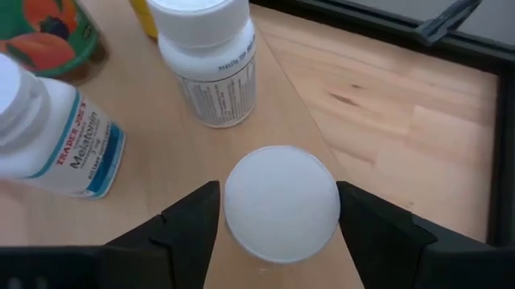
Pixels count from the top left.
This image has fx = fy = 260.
**Question:** Give the lateral move that would center the gripper on the white-capped bottle seen at (63, 140).
**Answer:** Left by 3.9 inches.

**Question:** Estimate the straight-line distance from the gripper tips to the white cap seen at (282, 200).
**Answer:** 0.4 inches.

**Question:** Along the gripper's pointing direction, how far is the fingertip plane from the white-capped bottle seen at (63, 140)?
**Answer:** 0.7 inches.

